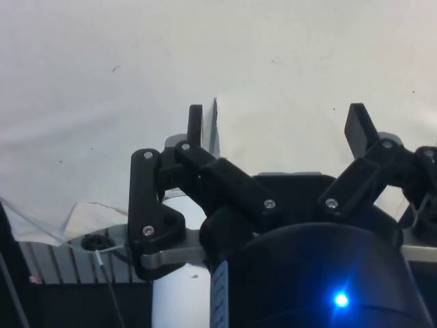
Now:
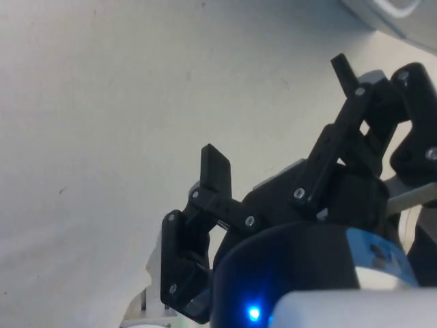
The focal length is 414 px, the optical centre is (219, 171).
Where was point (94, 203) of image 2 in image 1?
[145, 83]
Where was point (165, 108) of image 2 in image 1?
out of view
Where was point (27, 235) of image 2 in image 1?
[81, 111]
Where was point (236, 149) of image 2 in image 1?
[292, 34]
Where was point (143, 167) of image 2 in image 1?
[195, 48]
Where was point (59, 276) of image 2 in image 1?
[111, 150]
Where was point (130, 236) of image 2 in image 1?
[178, 118]
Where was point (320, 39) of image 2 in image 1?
out of view
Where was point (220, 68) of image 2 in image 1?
out of view
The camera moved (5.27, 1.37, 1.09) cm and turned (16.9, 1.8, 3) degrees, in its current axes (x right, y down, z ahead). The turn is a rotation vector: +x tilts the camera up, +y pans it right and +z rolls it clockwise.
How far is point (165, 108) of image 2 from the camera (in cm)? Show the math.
Match in image 1: out of view, so can't triangulate
Estimated depth ≈ 56.2 cm
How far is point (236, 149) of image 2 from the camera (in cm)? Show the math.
Match in image 1: (292, 34)
Lens distortion: small
Without the rotation = (292, 34) rotated by (-16.9, -1.8, -3) degrees = (271, 158)
Parallax in x = 271 - 236 = 35 px
Pixels from centre = 271 - 219 = 52 px
Depth = (focal length · move right - pixels from centre · move ahead) / parallax = (414 · 5.27 - 52 · 1.09) / 35 = (2181.78 - 56.68) / 35 = 2125.1 / 35 = 60.7 cm
